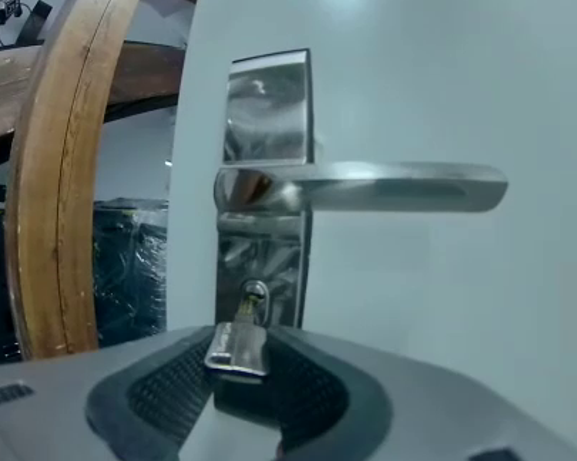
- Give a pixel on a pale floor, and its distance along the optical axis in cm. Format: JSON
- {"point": null, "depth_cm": null}
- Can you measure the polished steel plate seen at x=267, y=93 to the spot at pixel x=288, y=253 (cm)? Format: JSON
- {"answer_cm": 12.1}
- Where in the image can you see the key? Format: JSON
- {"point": [235, 345]}
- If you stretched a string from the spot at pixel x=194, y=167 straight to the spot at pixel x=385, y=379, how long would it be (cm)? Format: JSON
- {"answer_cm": 18.1}
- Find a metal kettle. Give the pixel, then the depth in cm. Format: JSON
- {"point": null, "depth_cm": null}
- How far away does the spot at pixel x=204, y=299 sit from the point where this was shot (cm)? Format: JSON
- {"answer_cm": 16.7}
